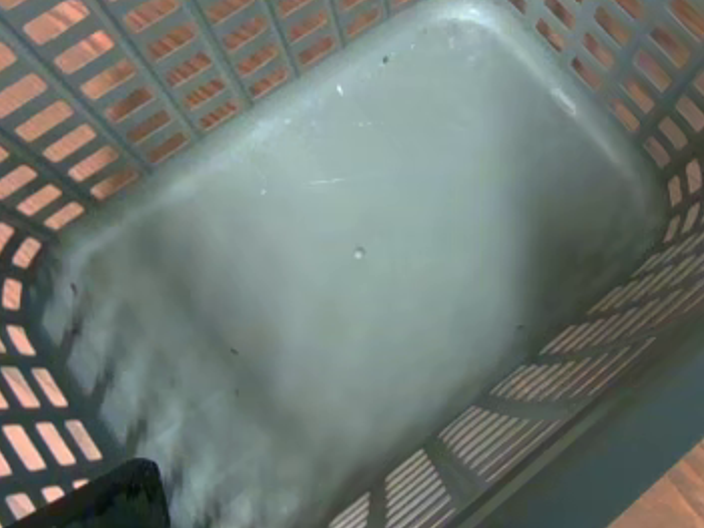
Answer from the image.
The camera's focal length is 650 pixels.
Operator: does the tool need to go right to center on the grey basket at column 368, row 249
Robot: no
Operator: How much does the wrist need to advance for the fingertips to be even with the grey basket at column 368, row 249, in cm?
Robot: 29.5
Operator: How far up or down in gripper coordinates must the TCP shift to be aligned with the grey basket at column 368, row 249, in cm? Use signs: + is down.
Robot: 9.4
